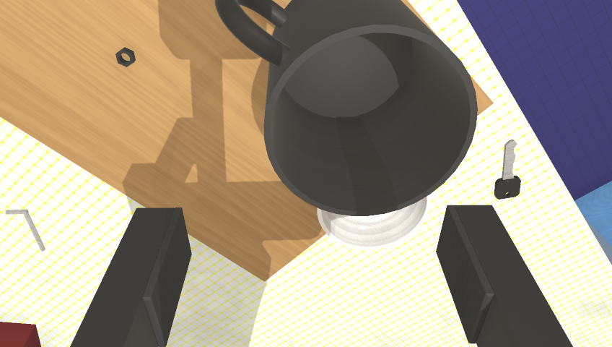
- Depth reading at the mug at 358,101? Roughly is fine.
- Measured from the camera, the mug at 358,101 is 29 centimeters away.
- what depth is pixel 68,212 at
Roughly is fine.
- Pixel 68,212 has a depth from the camera of 34 centimeters.
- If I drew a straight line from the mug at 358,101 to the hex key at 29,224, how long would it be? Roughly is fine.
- Straight-line distance, the mug at 358,101 to the hex key at 29,224: 27 centimeters.
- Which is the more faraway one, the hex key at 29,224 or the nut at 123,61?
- Comparing the hex key at 29,224 with the nut at 123,61, the object at greater depth is the hex key.
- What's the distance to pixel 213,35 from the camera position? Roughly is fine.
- The camera's distance to pixel 213,35 comes out to 27 centimeters.
